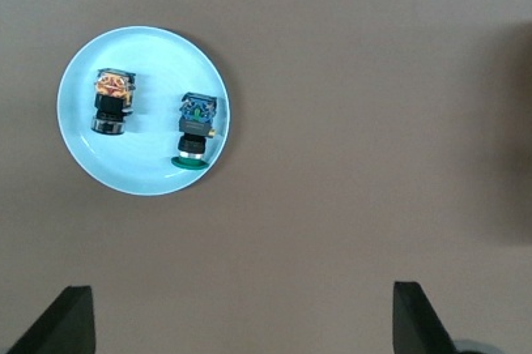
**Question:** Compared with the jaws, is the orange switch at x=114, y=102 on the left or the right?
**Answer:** left

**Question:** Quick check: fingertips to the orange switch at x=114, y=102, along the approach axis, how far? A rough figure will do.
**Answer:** 36 centimeters

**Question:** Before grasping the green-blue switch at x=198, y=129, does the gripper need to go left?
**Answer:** yes

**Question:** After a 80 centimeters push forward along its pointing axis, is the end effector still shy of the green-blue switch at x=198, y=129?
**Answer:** no

